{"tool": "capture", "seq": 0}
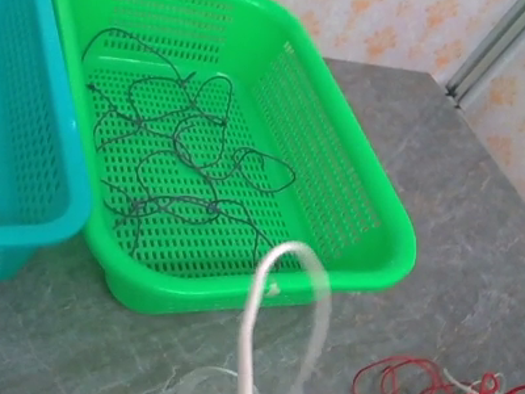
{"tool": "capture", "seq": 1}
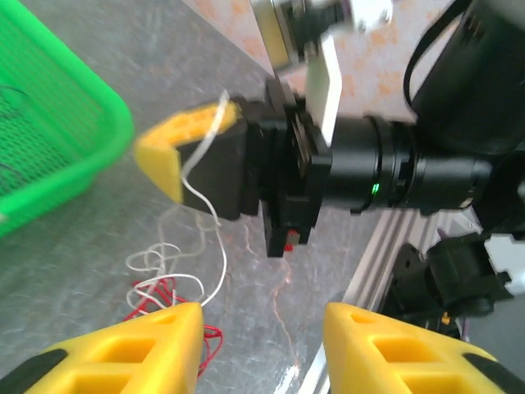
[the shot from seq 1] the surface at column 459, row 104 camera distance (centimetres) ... 15
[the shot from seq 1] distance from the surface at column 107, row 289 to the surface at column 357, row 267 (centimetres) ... 33
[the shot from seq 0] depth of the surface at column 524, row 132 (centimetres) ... 84
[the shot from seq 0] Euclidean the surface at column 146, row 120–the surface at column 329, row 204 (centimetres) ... 20
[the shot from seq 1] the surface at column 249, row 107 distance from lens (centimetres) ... 18
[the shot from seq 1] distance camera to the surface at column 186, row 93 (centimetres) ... 51
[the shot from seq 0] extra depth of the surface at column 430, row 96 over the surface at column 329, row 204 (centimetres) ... 34
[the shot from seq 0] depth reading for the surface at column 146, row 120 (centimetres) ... 51
